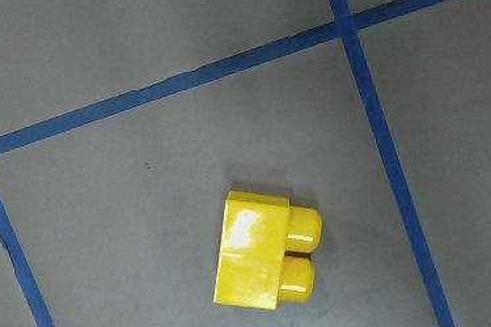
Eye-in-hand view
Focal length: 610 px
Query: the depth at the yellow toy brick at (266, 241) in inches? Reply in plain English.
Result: Estimated at 13.6 in.
